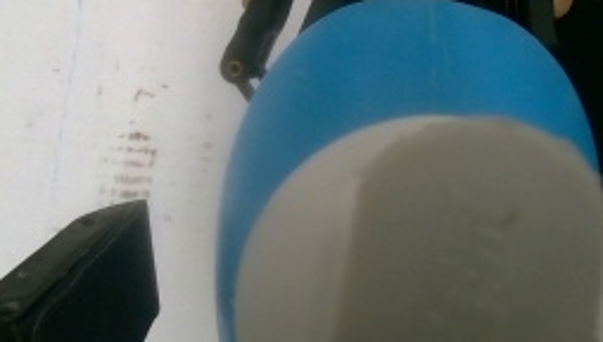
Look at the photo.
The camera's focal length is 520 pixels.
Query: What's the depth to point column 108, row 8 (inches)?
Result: Roughly 16.4 inches.
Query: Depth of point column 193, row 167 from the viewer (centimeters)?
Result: The depth is 40.3 centimeters.
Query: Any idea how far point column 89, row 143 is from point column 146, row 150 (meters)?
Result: About 0.046 meters, straight-line.
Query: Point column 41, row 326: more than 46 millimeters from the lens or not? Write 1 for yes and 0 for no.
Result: 1
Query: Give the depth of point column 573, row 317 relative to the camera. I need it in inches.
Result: I'd estimate 3.0 inches.
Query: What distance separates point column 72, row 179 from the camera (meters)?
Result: Depth: 0.410 meters.
